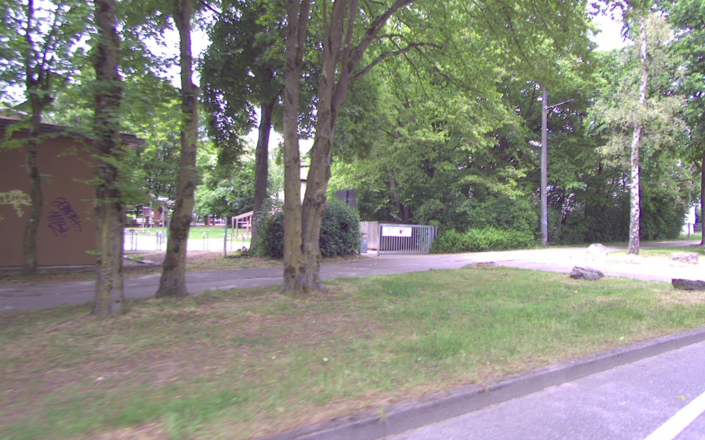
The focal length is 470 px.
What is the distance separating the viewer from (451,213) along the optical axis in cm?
2204

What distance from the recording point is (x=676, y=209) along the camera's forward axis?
30734mm

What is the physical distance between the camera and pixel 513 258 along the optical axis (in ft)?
53.9

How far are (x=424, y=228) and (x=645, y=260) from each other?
38.0 feet

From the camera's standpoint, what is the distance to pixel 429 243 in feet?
71.9

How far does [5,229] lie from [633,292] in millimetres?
14696

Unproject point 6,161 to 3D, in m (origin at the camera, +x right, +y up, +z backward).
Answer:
(-9.07, 1.49, -12.59)

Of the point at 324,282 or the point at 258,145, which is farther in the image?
the point at 258,145

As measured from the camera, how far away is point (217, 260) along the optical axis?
15158 mm

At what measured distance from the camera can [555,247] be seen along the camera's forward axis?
22023 mm

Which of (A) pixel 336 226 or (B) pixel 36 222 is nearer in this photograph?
(B) pixel 36 222

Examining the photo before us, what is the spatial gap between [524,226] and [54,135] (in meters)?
19.9

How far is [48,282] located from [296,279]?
6140mm

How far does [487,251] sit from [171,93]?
1519 centimetres

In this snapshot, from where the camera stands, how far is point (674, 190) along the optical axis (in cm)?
2825

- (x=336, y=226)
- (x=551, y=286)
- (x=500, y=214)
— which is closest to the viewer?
(x=551, y=286)

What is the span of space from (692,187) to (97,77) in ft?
118

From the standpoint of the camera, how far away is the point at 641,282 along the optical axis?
9.35 meters

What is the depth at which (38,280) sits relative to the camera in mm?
10684

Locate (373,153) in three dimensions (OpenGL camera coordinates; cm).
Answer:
(106, 315, -2267)

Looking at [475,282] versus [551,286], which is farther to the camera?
[475,282]

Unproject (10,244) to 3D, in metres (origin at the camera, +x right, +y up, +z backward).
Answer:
(-8.98, -0.61, -12.66)

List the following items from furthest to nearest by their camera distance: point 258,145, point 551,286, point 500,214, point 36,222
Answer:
point 258,145, point 500,214, point 36,222, point 551,286
